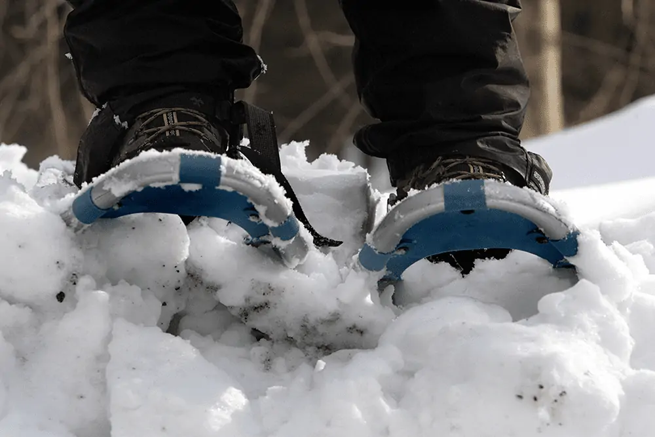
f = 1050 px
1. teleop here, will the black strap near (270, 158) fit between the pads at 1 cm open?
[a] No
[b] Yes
a
